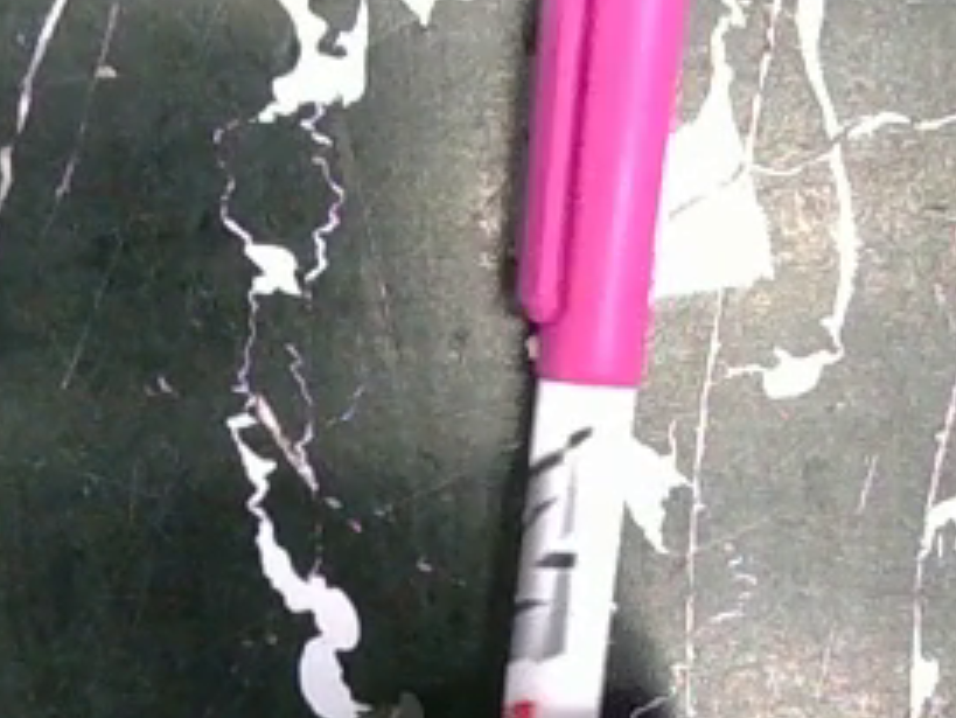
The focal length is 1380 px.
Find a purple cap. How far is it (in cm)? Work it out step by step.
Position in the image: (611, 26)
Endpoints: (531, 163), (660, 174)
Span in pixels = sqrt((660 - 531)^2 + (174 - 163)^2) = 129 px
Actual span: about 1.2 cm
Depth = focal length * actual span / span in pixels = 1380 * 1.2 / 129 = 12.8 cm
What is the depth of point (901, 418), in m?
0.154
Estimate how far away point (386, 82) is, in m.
0.137
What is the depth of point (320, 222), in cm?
13.9
